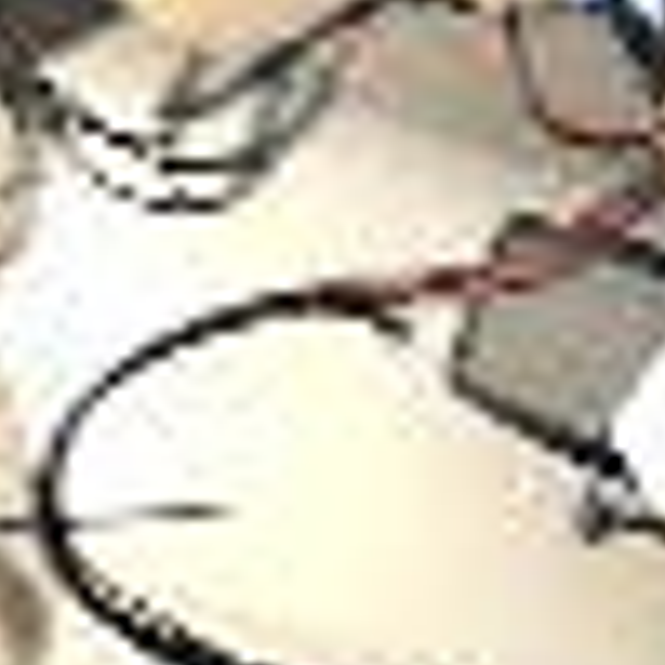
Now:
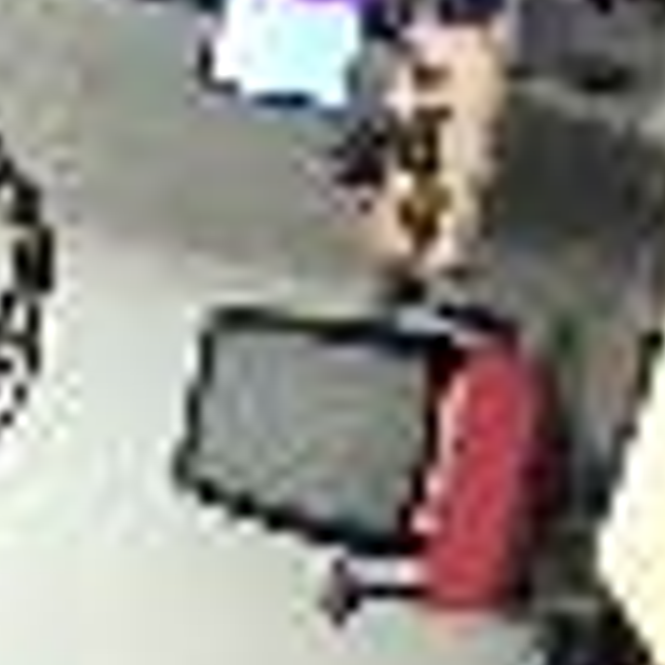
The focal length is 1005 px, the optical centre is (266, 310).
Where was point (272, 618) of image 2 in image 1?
[516, 525]
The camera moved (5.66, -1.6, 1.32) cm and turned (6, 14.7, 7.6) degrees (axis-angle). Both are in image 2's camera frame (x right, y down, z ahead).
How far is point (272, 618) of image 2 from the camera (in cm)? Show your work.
Same point in image 1: (516, 525)
Lens distortion: too large to triangulate
Estimated depth: about 236.7 cm
